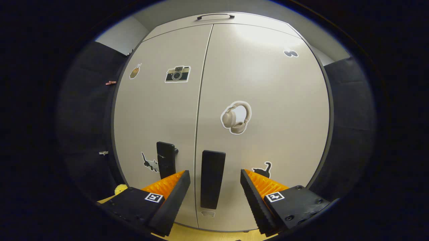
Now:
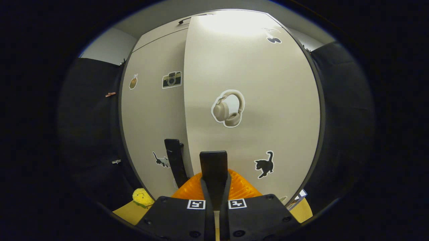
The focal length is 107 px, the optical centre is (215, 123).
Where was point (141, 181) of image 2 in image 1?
[126, 178]
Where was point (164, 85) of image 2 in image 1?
[167, 79]
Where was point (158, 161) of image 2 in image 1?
[146, 163]
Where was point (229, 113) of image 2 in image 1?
[235, 122]
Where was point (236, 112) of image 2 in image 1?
[242, 122]
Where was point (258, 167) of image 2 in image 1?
hidden
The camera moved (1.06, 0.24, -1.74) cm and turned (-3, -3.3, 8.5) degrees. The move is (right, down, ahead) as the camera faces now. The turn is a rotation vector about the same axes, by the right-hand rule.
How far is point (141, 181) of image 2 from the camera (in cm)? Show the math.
Same point in image 1: (126, 178)
Lens distortion: too large to triangulate
Depth ≈ 27.1 cm
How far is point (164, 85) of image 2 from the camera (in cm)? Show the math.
Same point in image 1: (167, 79)
Lens distortion: too large to triangulate
Depth ≈ 20.5 cm
